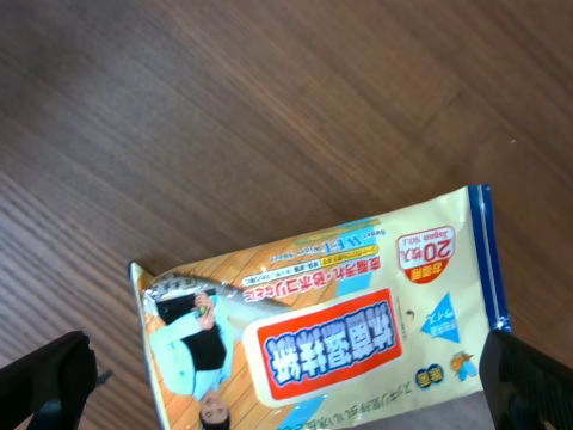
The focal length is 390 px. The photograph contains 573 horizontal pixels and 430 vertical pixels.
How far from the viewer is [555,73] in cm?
26.6

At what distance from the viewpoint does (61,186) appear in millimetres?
221

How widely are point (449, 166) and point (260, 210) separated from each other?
129 millimetres

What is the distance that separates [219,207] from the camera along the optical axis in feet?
0.773

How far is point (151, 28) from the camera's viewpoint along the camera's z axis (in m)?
0.223

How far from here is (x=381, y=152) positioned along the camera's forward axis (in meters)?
0.250

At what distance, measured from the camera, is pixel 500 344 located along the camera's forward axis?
87 mm

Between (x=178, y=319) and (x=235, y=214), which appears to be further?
(x=235, y=214)

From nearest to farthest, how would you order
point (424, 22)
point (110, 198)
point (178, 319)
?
point (178, 319)
point (110, 198)
point (424, 22)

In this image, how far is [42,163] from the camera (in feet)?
0.717

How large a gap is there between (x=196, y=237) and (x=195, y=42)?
11.5 centimetres

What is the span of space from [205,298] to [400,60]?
189 mm

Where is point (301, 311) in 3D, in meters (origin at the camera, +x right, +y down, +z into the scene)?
(0.008, 0.053, 0.213)

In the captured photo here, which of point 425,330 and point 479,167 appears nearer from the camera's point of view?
point 425,330

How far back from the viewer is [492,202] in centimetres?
24.8

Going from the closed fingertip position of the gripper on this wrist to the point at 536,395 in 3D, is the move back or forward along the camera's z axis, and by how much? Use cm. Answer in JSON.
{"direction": "back", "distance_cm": 2.0}

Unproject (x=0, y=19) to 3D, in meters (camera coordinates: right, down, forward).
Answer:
(-0.156, -0.106, 0.210)

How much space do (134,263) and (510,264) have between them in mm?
249

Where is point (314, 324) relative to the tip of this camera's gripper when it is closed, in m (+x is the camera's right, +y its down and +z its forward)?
(0.016, 0.027, 0.119)

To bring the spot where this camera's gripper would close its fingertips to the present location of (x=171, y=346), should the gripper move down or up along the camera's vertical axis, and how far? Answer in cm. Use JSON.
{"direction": "down", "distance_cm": 3.6}

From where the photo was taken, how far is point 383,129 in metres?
0.249

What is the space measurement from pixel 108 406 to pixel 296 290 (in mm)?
138

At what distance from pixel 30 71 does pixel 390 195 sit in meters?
0.224

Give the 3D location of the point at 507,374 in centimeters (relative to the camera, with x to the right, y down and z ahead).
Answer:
(4.9, 3.5, 8.4)

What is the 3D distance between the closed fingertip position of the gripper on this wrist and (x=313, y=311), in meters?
0.122

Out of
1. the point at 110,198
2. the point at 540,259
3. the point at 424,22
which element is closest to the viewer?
the point at 110,198

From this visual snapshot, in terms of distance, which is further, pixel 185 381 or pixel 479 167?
pixel 479 167
